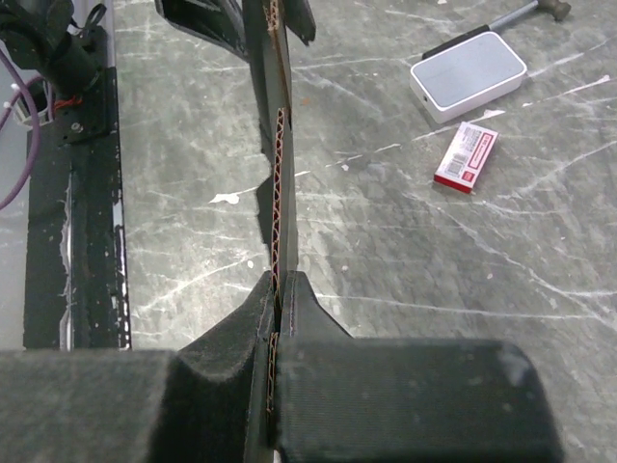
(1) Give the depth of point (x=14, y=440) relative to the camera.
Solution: Point (x=14, y=440) sits 2.9 centimeters from the camera.
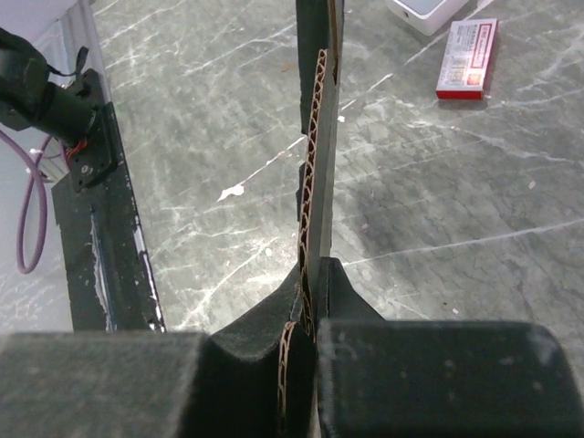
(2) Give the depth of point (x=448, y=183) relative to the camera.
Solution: Point (x=448, y=183) sits 30.3 centimeters from the camera.
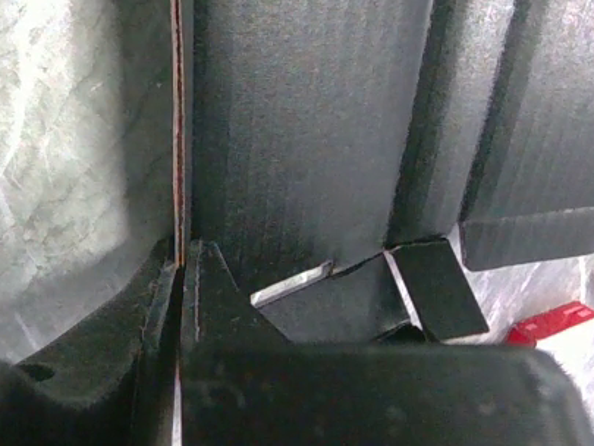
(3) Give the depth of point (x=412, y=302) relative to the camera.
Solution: Point (x=412, y=302) sits 20.4 centimeters from the camera.
